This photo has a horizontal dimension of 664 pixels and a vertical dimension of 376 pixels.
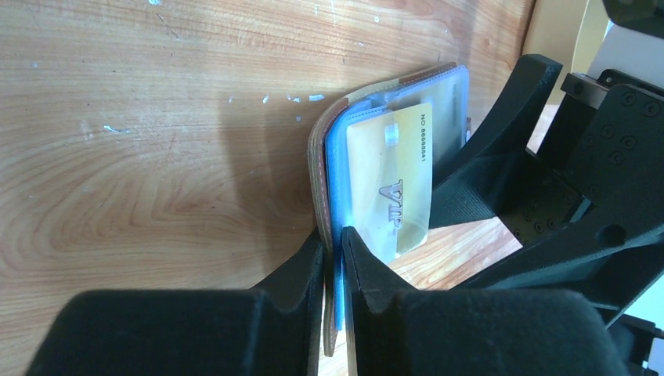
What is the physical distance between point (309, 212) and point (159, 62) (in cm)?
8.8

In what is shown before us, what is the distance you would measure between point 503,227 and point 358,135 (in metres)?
0.304

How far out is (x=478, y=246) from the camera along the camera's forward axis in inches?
13.26

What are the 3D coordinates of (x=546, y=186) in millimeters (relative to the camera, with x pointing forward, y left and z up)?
(181, -113, 3)

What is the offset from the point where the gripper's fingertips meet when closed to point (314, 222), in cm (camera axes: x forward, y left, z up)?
(1.7, 1.1, 0.3)

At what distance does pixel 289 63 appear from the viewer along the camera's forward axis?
0.137 m

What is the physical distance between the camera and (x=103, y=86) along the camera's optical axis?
0.311 feet

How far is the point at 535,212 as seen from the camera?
0.624 ft

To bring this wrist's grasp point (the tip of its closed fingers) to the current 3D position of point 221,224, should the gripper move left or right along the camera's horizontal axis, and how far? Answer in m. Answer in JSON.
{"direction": "left", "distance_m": 0.044}

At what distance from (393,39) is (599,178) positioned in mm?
120

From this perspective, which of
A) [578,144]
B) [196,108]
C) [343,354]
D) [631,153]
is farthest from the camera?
[343,354]

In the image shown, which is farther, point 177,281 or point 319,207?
point 319,207

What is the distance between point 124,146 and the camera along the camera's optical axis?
0.102 meters

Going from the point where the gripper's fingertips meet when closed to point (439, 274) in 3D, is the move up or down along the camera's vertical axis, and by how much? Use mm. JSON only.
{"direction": "down", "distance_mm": 52}

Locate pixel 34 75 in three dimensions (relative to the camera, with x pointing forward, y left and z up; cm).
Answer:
(8.4, 7.7, 2.9)

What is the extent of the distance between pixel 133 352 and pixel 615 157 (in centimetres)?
18.4

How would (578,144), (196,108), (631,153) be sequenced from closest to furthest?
(196,108) < (631,153) < (578,144)

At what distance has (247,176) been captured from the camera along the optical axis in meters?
0.134

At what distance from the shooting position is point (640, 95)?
13.5 centimetres

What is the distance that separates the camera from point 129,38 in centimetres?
9.7

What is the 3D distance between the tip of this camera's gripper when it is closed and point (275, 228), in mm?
27

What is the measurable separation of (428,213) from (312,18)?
11.9 cm

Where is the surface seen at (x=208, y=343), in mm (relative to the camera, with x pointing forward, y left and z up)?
(31, 12, -14)

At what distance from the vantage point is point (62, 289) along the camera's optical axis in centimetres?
9.8

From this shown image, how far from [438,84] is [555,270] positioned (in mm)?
108

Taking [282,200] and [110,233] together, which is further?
[282,200]

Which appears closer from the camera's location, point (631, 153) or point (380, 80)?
point (631, 153)
